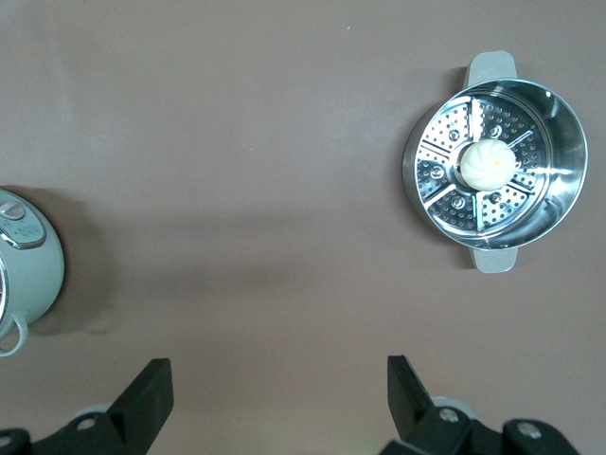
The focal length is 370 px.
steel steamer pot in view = Yes.
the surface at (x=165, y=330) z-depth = 25 in.
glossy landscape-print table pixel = Glossy landscape-print table not visible.
